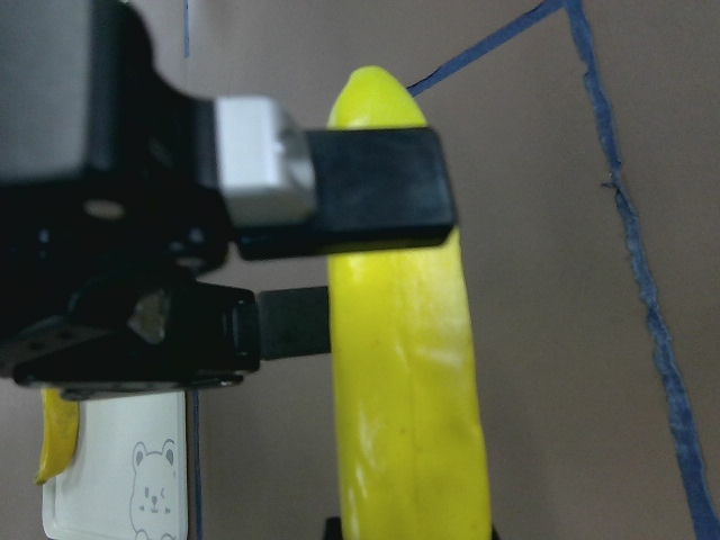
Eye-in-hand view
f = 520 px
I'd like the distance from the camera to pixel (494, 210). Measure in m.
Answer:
0.29
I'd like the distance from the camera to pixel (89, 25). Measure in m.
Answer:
0.07
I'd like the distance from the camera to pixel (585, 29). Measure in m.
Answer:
0.27
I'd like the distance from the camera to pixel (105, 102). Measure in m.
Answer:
0.07
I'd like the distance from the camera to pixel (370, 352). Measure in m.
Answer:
0.12
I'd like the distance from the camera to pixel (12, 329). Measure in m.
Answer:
0.10
